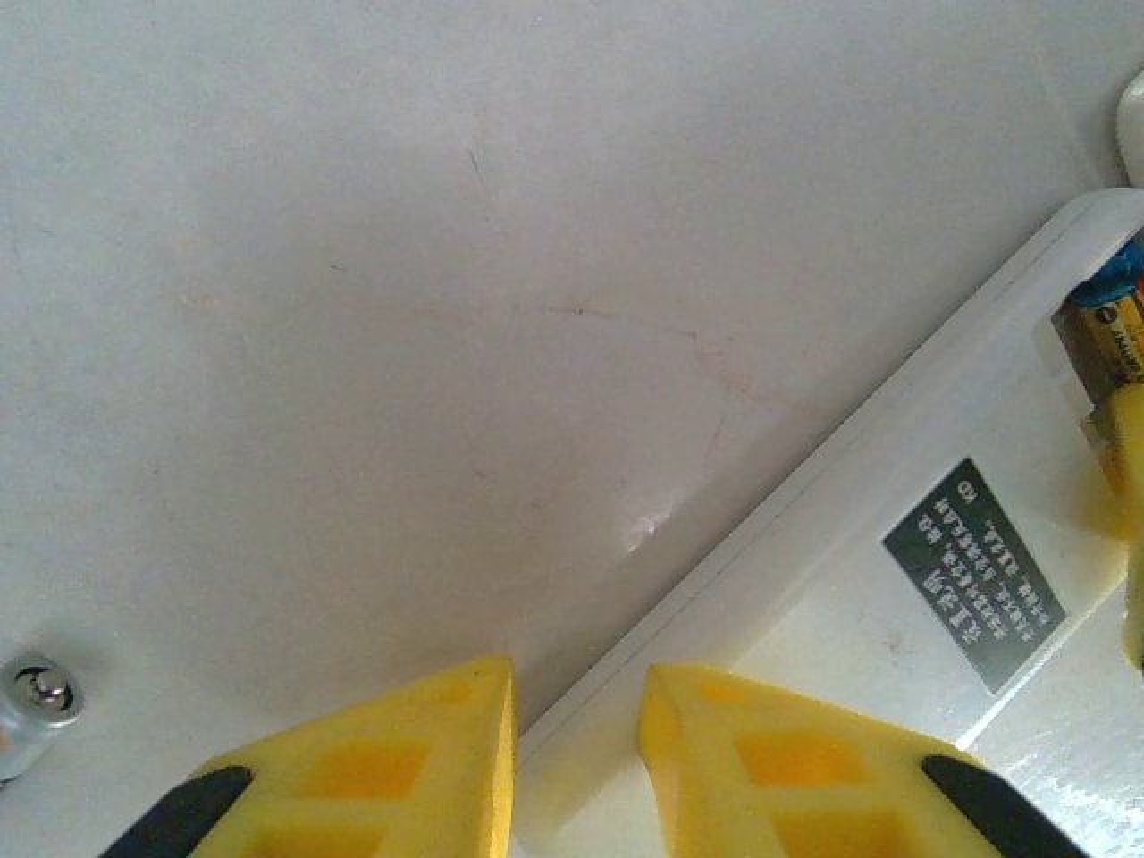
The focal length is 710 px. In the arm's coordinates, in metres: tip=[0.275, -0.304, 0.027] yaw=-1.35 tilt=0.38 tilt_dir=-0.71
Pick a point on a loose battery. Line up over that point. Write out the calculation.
Loose battery: at (36, 701)
Spot straight below the gripper: (562, 650)
Offset right in the image ≈ -0.064 m
Offset up in the image ≈ 0.008 m, after correcting for the viewing angle (in raw pixels, the point is below the landing spot)
Image right, in the arm's axes = (cos(yaw), sin(yaw)) = (cos(-1.35), sin(-1.35)) = (0.219, -0.976)
Image up, in the arm's axes = (-sin(yaw), cos(yaw)) = (0.976, 0.219)
Move = offset right × image right + offset up × image up = -0.064 × (0.219, -0.976) + 0.008 × (0.976, 0.219) = (-0.006, 0.064) m
Goal = tip + move = (0.275, -0.304) + (-0.006, 0.064) = (0.269, -0.240) m
Length of the move = √((-0.006)² + 0.064²) = 0.064 m
Lined up already (within 0.02 m)? 0.064 ≥ 0.02, so no
